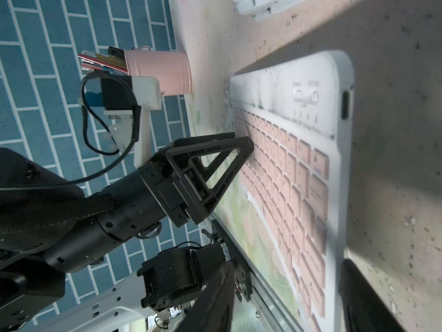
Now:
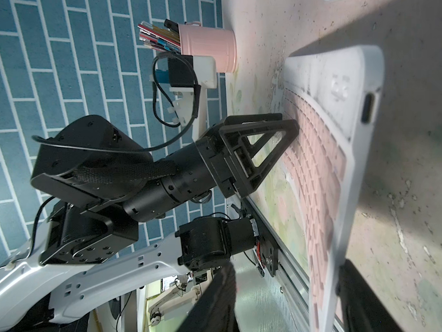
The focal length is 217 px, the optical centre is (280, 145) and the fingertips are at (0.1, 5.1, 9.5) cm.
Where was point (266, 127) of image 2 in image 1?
[218, 146]
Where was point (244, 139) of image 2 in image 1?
[195, 161]
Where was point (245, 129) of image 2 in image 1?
[195, 149]
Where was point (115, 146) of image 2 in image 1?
[29, 183]
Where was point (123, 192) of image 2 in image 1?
[41, 239]
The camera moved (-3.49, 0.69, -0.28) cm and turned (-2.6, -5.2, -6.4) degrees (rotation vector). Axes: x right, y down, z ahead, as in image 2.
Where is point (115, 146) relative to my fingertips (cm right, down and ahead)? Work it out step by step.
Match in image 1: (29, 183)
Lens distortion: small
With the camera's turn undone = (29, 183) rotated by (2.6, 5.2, 6.4) degrees = (70, 146)
Shift in x = 70 − 115 = -45 px
Pixels from centre = 70 − 280 = -210 px
Depth = (focal length × move right − pixels from centre × move ahead) ÷ shift = (217 × (-3.49) − (-210) × (-0.28)) ÷ (-45) = (-757.33 − 58.8) ÷ (-45) = -816.13 ÷ (-45) = 18.1 cm
Right of the camera = (x − centre x) × depth ÷ focal length = (115 − 280) × 18.1 ÷ 217 = -13.8 cm
Down from the camera = (y − centre y) × depth ÷ focal length = (146 − 145) × 18.1 ÷ 217 = 0.1 cm
From the fingertips = (right, down, depth) − fingertips = (-13.8, 0.1, 18.1) − (0.1, 5.1, 9.5) = (-13.9, -5.0, 8.6) cm
Between the fingers? no
